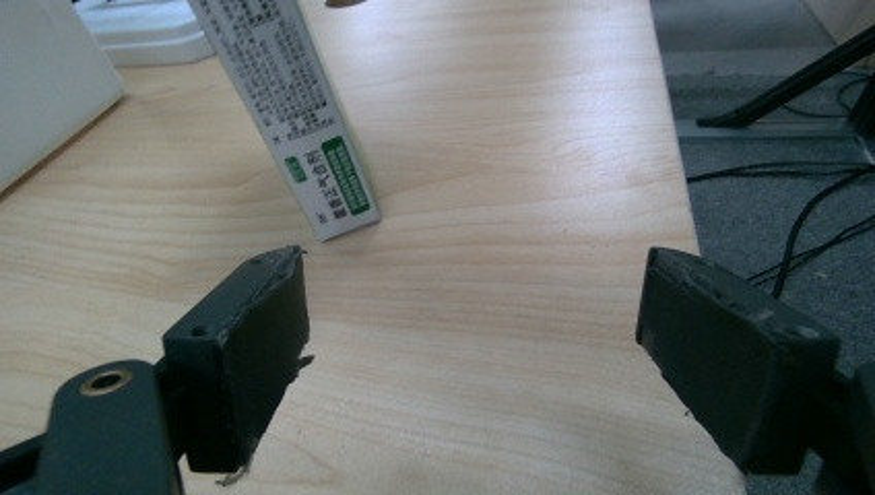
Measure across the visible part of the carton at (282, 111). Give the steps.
True size ≈ 2.7 cm
Edges: (256, 124), (330, 88)
Apparent size = √((330 - 256)² + (124 - 88)²) = 82 px
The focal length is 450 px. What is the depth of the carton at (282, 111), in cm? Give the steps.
Distance = focal length × true size / apparent size = 450 × 2.7 / 82 = 14.8 cm
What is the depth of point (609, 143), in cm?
20.3
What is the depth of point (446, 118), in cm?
24.0
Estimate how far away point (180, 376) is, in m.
0.06
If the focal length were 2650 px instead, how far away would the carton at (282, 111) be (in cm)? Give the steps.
Distance = focal length × true size / apparent size = 2650 × 2.7 / 82 = 87.3 cm
